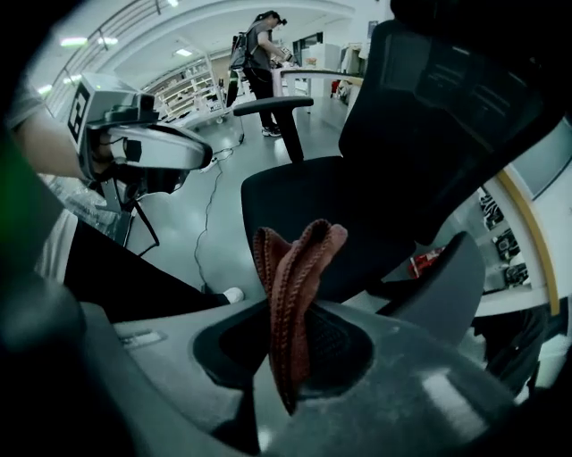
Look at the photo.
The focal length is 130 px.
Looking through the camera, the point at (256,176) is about 47.6 centimetres away.
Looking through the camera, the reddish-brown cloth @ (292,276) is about 8.3 centimetres away.
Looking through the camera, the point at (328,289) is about 29.6 centimetres away.
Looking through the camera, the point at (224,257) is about 82.2 centimetres away.
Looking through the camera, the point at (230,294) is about 63.7 centimetres away.
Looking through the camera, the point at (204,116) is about 195.0 centimetres away.
